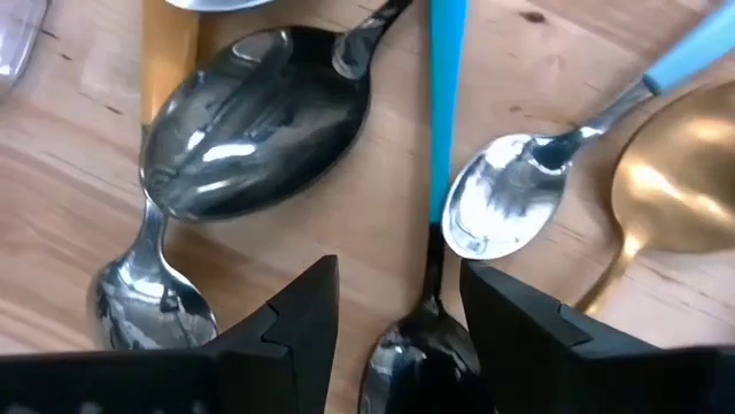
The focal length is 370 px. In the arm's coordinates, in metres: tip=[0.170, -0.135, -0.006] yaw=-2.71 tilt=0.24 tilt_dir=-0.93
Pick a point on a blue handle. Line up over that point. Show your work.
Blue handle: at (441, 173)
Spot straight below the gripper: (409, 261)
Gap right in the picture ≈ 0.009 m
Gap up in the picture ≈ 0.028 m
Picture right, in the arm's axes = (cos(yaw), sin(yaw)) = (cos(-2.71), sin(-2.71)) = (-0.908, -0.418)
Picture up, in the arm's axes = (-sin(yaw), cos(yaw)) = (0.418, -0.908)
Move = gap right × picture right + gap up × picture up = 0.009 × (-0.908, -0.418) + 0.028 × (0.418, -0.908) = (0.004, -0.029) m
Target = tip + move = (0.170, -0.135) + (0.004, -0.029) = (0.174, -0.164) m
Distance to move = √(0.004² + (-0.029)²) = 0.029 m
Lined up before moving (within 0.02 m)? 0.029 ≥ 0.02, so no
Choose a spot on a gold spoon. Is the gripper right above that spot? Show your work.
Gold spoon: at (678, 183)
Spot straight below the gripper: (409, 261)
Gap right in the picture ≈ 0.075 m
Gap up in the picture ≈ 0.025 m
Picture right, in the arm's axes = (cos(yaw), sin(yaw)) = (cos(-2.71), sin(-2.71)) = (-0.908, -0.418)
Picture up, in the arm's axes = (-sin(yaw), cos(yaw)) = (0.418, -0.908)
Move = gap right × picture right + gap up × picture up = 0.075 × (-0.908, -0.418) + 0.025 × (0.418, -0.908) = (-0.058, -0.054) m
Target = tip + move = (0.170, -0.135) + (-0.058, -0.054) = (0.112, -0.189) m
Distance to move = √((-0.058)² + (-0.054)²) = 0.079 m
Lined up (within 0.02 m)? 0.079 ≥ 0.02, so no
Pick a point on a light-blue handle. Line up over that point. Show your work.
Light-blue handle: at (694, 54)
Spot straight below the gripper: (409, 261)
Gap right in the picture ≈ 0.077 m
Gap up in the picture ≈ 0.060 m
Picture right, in the arm's axes = (cos(yaw), sin(yaw)) = (cos(-2.71), sin(-2.71)) = (-0.908, -0.418)
Picture up, in the arm's axes = (-sin(yaw), cos(yaw)) = (0.418, -0.908)
Move = gap right × picture right + gap up × picture up = 0.077 × (-0.908, -0.418) + 0.060 × (0.418, -0.908) = (-0.045, -0.087) m
Target = tip + move = (0.170, -0.135) + (-0.045, -0.087) = (0.125, -0.222) m
Distance to move = √((-0.045)² + (-0.087)²) = 0.098 m
Lined up before moving (within 0.02 m)? 0.098 ≥ 0.02, so no
